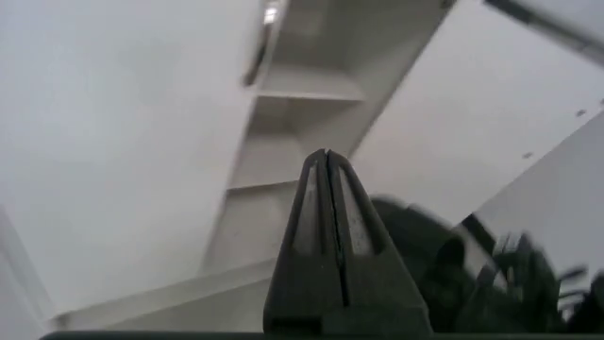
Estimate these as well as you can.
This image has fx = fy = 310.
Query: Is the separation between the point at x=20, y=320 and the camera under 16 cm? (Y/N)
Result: N
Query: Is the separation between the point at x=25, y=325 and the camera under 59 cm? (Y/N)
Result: Y
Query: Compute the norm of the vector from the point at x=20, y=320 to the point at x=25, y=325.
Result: Somewhere around 0.010 m.
